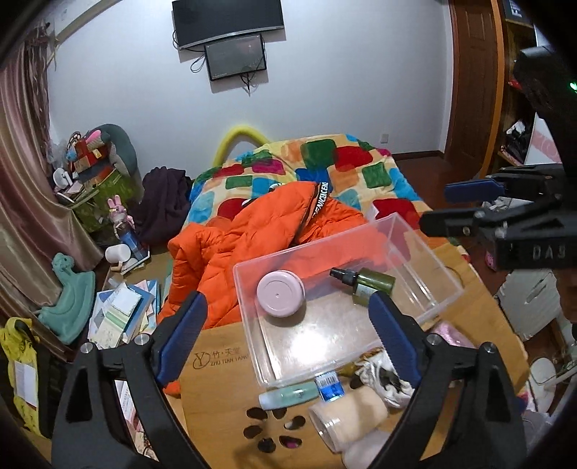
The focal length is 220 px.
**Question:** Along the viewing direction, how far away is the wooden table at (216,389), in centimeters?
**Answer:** Approximately 22.6 centimeters.

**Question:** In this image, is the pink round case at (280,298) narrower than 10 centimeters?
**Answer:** yes

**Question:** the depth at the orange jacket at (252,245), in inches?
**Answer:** I'd say 14.5 inches.

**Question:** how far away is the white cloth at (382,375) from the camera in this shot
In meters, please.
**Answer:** 0.177 meters from the camera.

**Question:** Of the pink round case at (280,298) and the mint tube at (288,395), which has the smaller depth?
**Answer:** The mint tube is closest.

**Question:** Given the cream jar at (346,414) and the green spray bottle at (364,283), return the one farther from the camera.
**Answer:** The green spray bottle is deeper.

